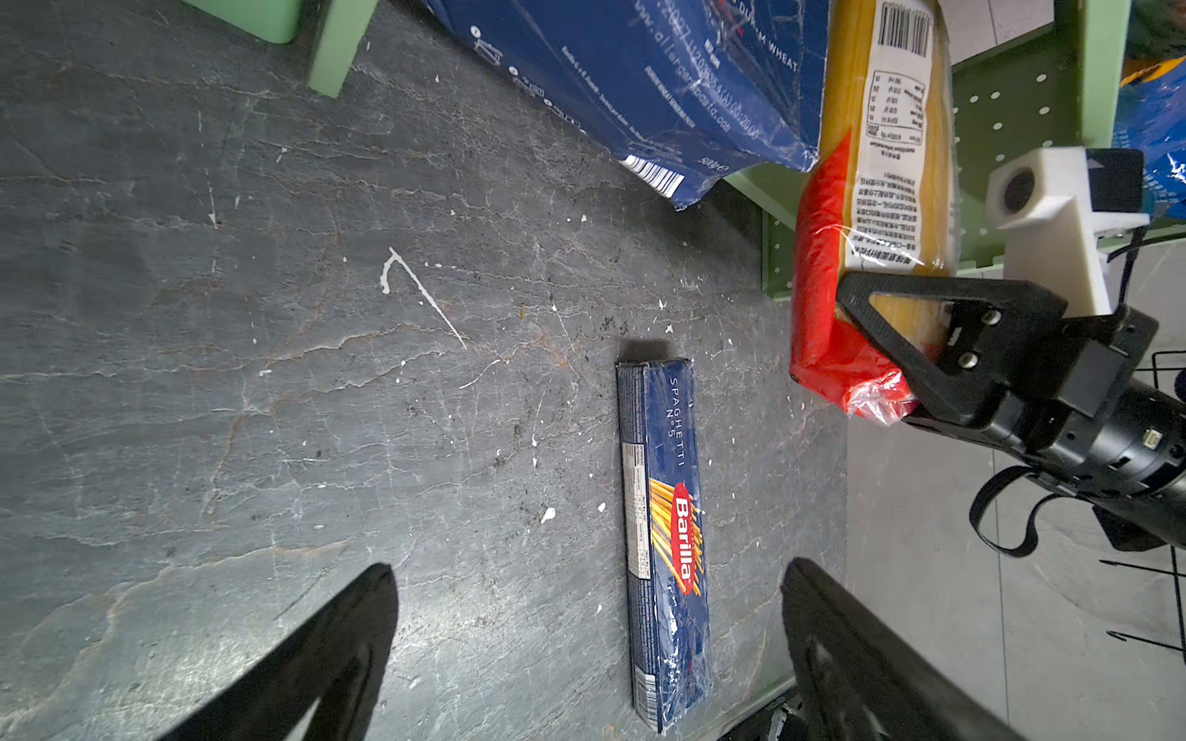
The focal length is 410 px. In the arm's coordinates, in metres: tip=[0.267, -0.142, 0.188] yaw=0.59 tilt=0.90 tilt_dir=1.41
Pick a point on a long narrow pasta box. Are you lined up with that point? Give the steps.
Long narrow pasta box: at (656, 425)
Going straight down, the gripper lands at: (373, 489)
Offset right in the image ≈ 0.196 m
Offset up in the image ≈ 0.030 m
Image right, in the arm's axes = (cos(yaw), sin(yaw)) = (cos(0.59), sin(0.59)) = (0.831, 0.556)
Image up, in the arm's axes = (-sin(yaw), cos(yaw)) = (-0.556, 0.831)
Move = offset right * image right + offset up * image up = 0.196 * (0.831, 0.556) + 0.030 * (-0.556, 0.831) = (0.146, 0.134) m
New position = tip + move = (0.267, -0.142) + (0.146, 0.134) = (0.413, -0.008) m
Distance to move = sqrt(0.146^2 + 0.134^2) = 0.198 m
Lined up (within 0.02 m)? 0.198 >= 0.02, so no
